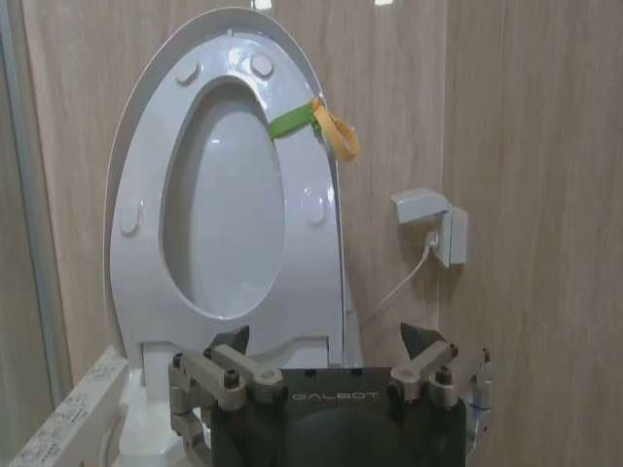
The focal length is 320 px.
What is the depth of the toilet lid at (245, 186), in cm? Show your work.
True size: about 36.6 cm
Edges: (107, 187), (335, 186)
Size in the image = sqrt((335 - 107)^2 + (187 - 186)^2) = 228 px
Distance from the camera = focal length * true size / size in the image = 320 * 36.6 / 228 = 51.4 cm
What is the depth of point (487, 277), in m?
0.680
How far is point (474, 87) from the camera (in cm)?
71.0
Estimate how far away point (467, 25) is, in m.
0.726
